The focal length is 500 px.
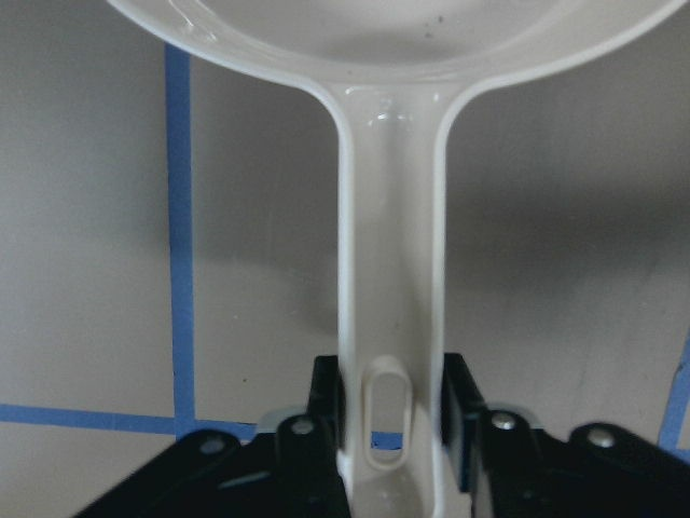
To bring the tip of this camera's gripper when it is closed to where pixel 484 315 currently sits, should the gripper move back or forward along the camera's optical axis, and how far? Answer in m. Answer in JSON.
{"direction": "forward", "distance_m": 0.072}

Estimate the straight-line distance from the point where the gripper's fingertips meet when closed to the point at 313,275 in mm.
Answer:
79

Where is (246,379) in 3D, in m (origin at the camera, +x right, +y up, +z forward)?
(-0.051, -0.058, 0.241)

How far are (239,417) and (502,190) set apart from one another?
0.163m

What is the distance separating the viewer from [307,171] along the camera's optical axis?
213 mm

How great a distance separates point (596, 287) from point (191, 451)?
0.631 ft

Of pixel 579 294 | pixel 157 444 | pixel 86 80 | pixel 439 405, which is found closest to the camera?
pixel 439 405

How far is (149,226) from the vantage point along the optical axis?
22.0cm

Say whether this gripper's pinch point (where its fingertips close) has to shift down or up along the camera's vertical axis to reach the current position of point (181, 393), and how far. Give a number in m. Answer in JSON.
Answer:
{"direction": "down", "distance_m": 0.027}

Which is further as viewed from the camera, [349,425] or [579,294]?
[579,294]

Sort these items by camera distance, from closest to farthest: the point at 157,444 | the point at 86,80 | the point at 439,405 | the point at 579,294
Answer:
the point at 439,405 < the point at 86,80 < the point at 579,294 < the point at 157,444

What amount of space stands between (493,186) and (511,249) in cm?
3.0

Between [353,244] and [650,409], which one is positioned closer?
[353,244]

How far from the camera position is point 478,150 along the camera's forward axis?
0.211 metres

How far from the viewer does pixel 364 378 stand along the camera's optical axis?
0.508ft

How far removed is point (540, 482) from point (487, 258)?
0.149 meters

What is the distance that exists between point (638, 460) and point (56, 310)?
0.235 meters

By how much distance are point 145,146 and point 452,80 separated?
12.8cm

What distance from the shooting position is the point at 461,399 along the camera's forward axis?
0.410 feet

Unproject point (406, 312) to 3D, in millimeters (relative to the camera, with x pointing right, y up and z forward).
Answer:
(17, -17, 157)

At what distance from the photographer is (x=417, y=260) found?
156 millimetres

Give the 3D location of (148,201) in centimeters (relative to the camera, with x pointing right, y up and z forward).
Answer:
(-8.9, 2.4, 21.7)

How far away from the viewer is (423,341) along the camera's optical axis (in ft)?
0.499

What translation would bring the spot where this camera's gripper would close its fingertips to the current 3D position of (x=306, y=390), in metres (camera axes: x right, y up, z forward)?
(-0.034, -0.025, 0.083)

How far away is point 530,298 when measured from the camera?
22.9cm

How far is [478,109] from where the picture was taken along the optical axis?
0.207 metres

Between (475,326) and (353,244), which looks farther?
(475,326)
